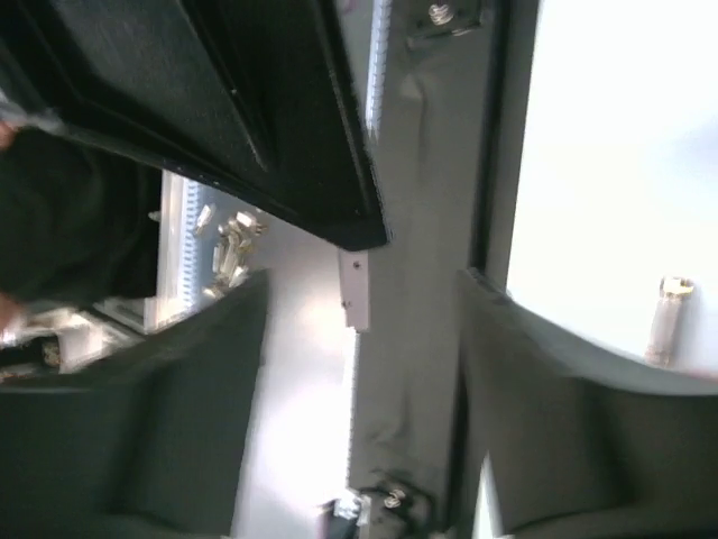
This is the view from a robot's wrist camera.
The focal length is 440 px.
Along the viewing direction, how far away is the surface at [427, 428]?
0.379 m
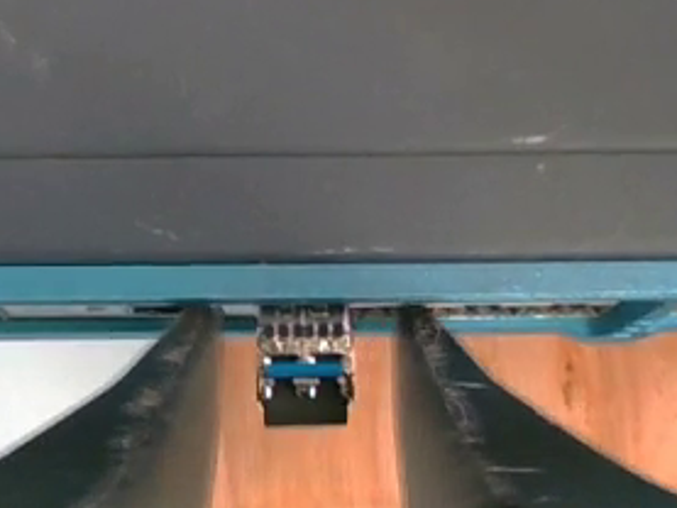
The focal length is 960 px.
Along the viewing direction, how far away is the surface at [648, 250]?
0.134 m
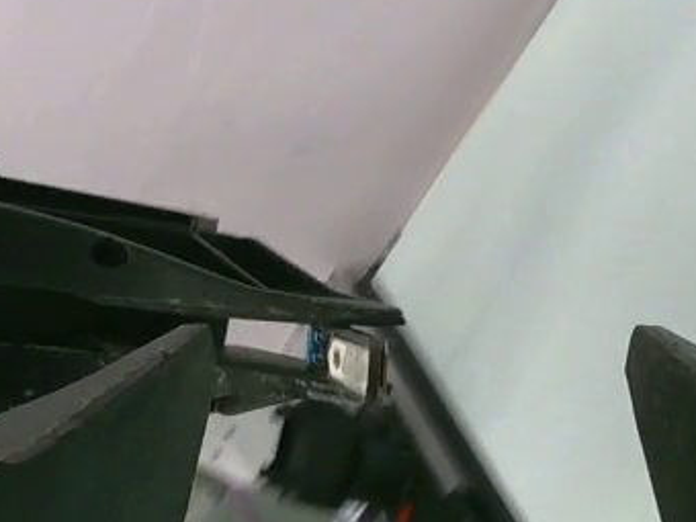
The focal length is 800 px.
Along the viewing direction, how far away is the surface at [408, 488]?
0.725 m
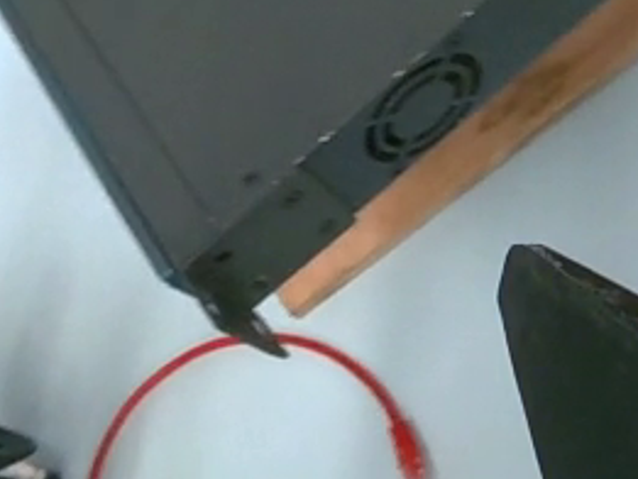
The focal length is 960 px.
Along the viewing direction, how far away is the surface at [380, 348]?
0.550 m
